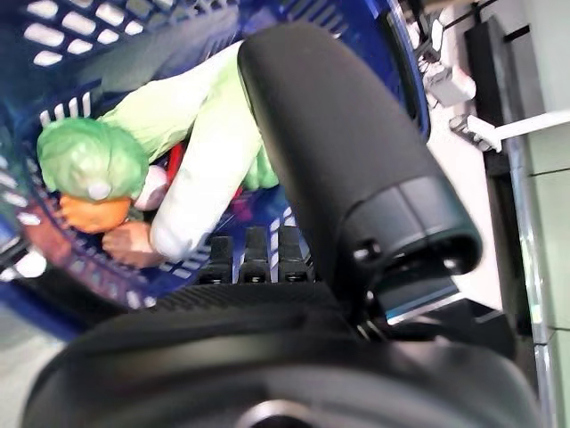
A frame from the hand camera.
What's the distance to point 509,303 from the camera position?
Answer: 1.355 meters.
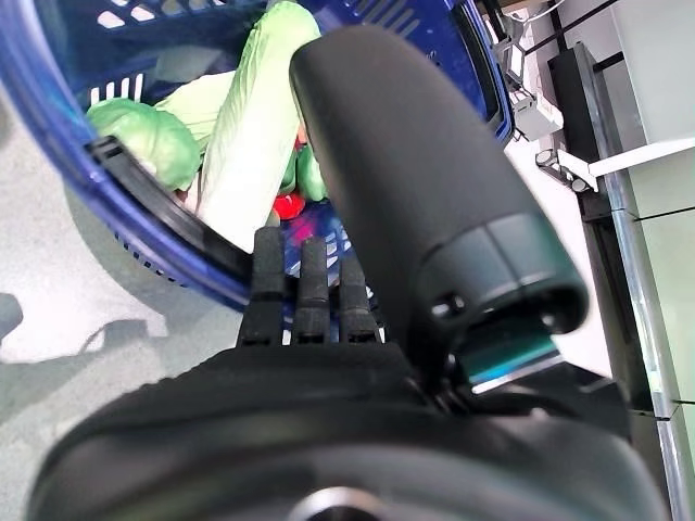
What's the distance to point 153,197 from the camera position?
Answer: 0.145 meters.
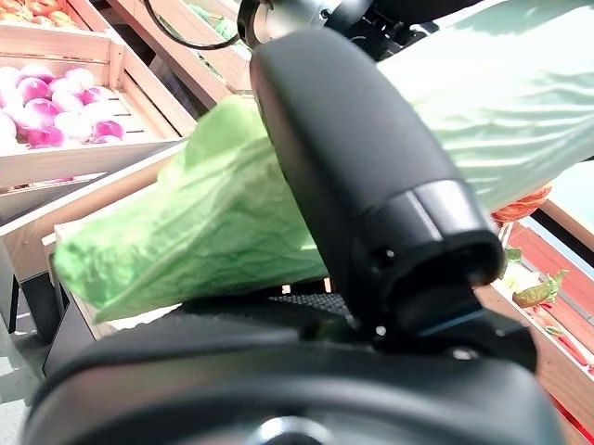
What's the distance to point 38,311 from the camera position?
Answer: 0.523 meters.
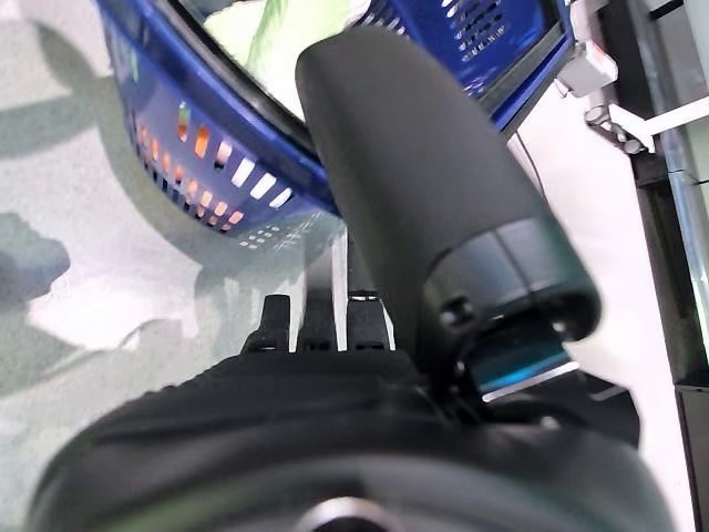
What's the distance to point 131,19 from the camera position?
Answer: 0.143 meters.
